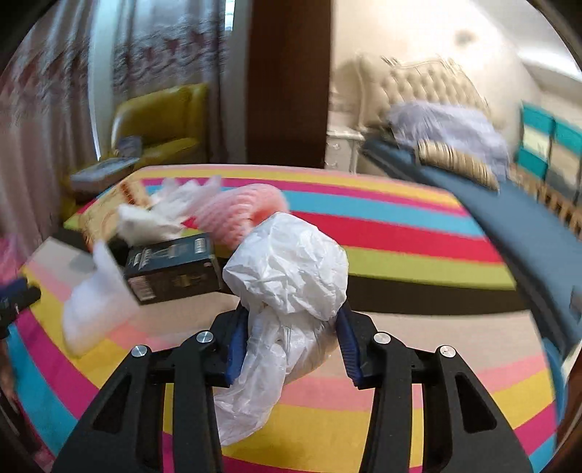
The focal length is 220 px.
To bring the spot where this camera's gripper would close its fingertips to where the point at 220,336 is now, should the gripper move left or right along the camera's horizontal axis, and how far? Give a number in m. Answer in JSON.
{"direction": "left", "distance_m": 0.029}

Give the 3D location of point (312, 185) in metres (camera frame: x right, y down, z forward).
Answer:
(0.034, -0.096, 0.385)

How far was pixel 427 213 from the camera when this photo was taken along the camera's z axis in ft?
1.06

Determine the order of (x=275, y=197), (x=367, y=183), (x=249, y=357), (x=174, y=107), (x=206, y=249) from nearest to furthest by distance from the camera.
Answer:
1. (x=249, y=357)
2. (x=206, y=249)
3. (x=275, y=197)
4. (x=367, y=183)
5. (x=174, y=107)

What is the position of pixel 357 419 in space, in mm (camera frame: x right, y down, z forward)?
(42, 116, 106)

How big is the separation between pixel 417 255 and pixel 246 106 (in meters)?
0.65

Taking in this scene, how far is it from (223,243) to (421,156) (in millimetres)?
1268

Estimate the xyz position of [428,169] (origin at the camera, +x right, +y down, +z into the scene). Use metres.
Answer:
(0.749, -0.389, 1.035)

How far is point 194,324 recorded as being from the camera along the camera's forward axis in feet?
0.54

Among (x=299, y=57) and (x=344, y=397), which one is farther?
(x=299, y=57)

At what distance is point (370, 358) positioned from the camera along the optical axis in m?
0.07

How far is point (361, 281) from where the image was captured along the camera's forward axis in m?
0.21

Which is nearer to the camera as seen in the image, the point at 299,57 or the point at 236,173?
the point at 236,173

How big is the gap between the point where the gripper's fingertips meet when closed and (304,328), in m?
0.03

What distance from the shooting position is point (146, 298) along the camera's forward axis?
0.17m

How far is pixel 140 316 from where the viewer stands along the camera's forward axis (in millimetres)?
162

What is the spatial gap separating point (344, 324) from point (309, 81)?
0.72m

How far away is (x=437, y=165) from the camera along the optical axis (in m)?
1.03

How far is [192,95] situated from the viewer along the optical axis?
1.22 meters

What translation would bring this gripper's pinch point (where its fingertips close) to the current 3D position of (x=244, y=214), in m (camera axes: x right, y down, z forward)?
(-0.043, -0.058, 0.060)

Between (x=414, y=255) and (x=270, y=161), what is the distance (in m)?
0.61

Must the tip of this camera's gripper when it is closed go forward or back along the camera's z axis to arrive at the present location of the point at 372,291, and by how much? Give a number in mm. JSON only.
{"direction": "forward", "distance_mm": 68}

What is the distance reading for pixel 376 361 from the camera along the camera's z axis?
0.07 m

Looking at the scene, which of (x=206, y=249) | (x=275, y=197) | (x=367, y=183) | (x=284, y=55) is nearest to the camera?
(x=206, y=249)

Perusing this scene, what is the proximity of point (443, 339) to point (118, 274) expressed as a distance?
276mm

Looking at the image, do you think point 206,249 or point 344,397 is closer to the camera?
point 344,397

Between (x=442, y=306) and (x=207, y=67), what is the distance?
1909 mm
